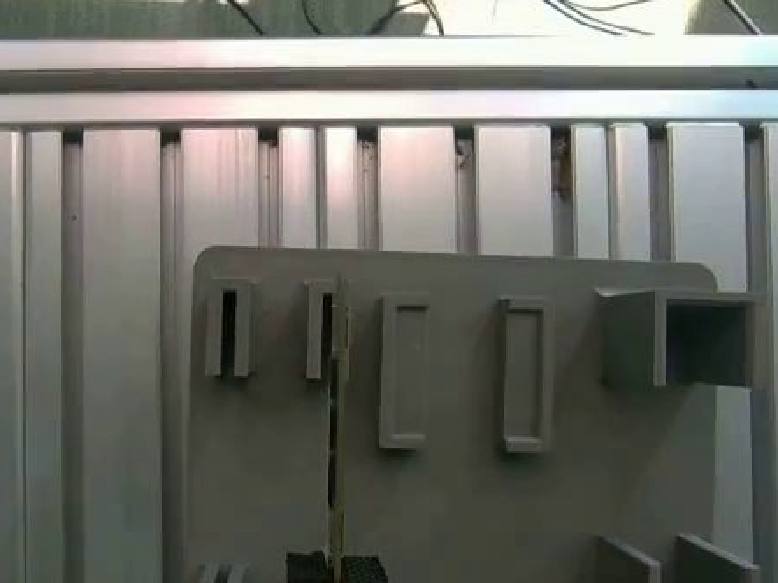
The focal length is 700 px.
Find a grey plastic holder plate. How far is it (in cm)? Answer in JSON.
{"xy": [497, 457], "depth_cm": 27.1}
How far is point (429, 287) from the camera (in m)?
0.271
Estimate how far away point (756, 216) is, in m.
0.283
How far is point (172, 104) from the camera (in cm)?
28.2
